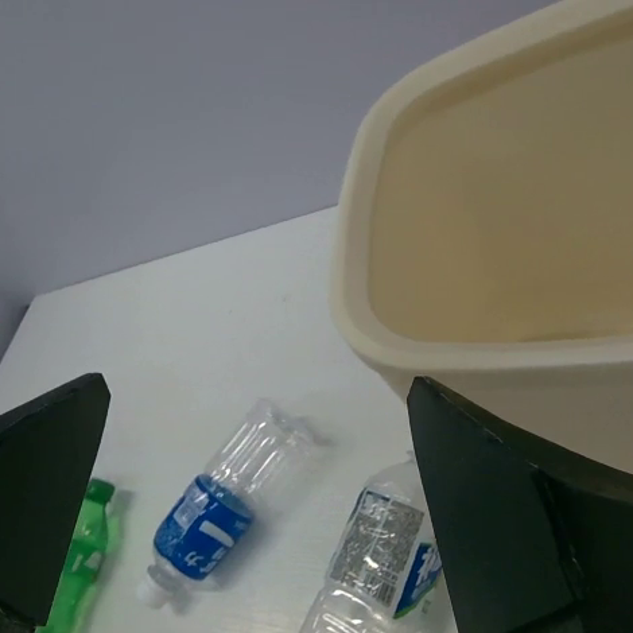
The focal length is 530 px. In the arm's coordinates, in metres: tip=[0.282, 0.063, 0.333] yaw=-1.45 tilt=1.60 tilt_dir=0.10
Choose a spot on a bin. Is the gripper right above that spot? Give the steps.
Bin: pixel (372, 317)
Where the gripper would land: (503, 624)
Offset right in the picture ≈ 0.021 m (measured parallel to the ground, though from here the point appears left of the landing spot)
Offset up in the picture ≈ 0.060 m
Picture right, in the arm's axes = (cos(yaw), sin(yaw)) = (cos(-1.45), sin(-1.45)) = (0.121, -0.993)
Picture up, in the arm's axes = (-sin(yaw), cos(yaw)) = (0.993, 0.121)
Move = offset right · picture right + offset up · picture up = 0.021 · (0.121, -0.993) + 0.060 · (0.993, 0.121) = (0.062, -0.014) m
New position = tip + move = (0.282, 0.063) + (0.062, -0.014) = (0.344, 0.049) m
Length of the move = √(0.062² + (-0.014)²) = 0.064 m
Lined up (within 0.02 m)? 0.064 ≥ 0.02, so no
